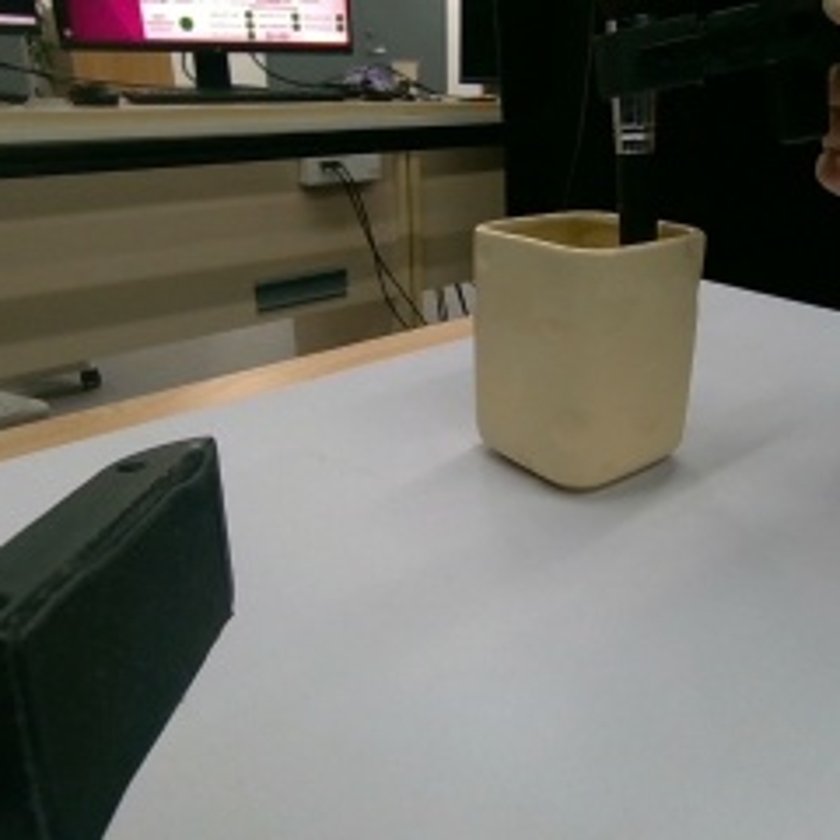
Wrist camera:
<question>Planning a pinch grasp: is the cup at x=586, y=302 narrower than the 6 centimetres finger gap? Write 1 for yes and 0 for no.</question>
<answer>0</answer>
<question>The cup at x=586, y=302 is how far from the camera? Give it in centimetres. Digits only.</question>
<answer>29.9</answer>
